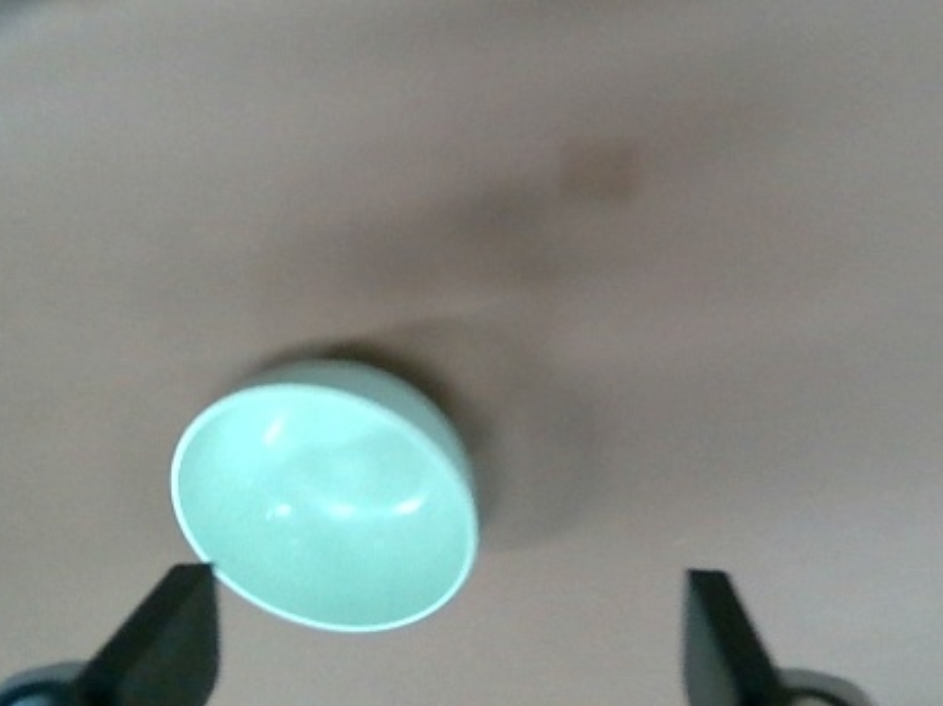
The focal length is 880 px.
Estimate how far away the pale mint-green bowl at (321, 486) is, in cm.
40.0
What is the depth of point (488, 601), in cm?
45.6
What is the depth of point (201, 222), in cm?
37.4
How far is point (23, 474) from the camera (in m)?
0.453
